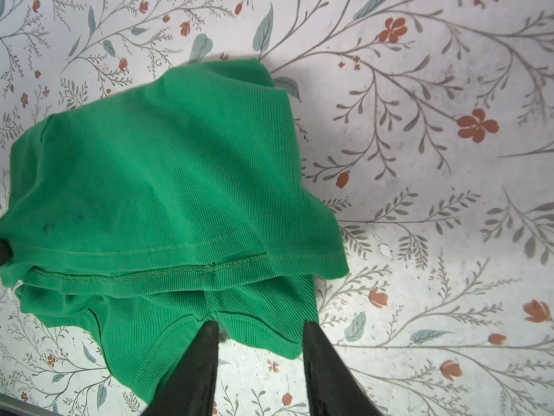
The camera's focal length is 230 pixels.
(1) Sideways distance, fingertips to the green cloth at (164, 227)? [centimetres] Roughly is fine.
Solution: 7cm to the left
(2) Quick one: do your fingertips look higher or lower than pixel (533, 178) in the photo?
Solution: lower
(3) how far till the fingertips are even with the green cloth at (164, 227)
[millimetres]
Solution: 90mm
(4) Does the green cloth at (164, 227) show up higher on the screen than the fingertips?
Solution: yes
